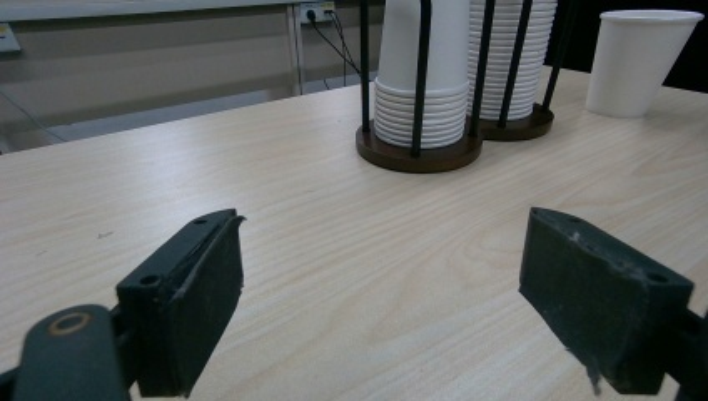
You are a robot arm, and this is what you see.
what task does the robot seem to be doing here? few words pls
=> Probably reaching for a paper cup
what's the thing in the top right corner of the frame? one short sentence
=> It's a single white cup standing on the table.
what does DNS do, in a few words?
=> Translates domain names to IP addresses
Measure how far point (57, 236) and the holder at (418, 154) are from each other. In centimetres, please. No need to be exact. Reply in plain English.
=> As the crow flies, point (57, 236) to the holder at (418, 154) is 24 cm.
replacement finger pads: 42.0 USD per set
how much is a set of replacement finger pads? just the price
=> 42.0 USD per set
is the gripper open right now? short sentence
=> Yes, the two jaws are apart with nothing between them.
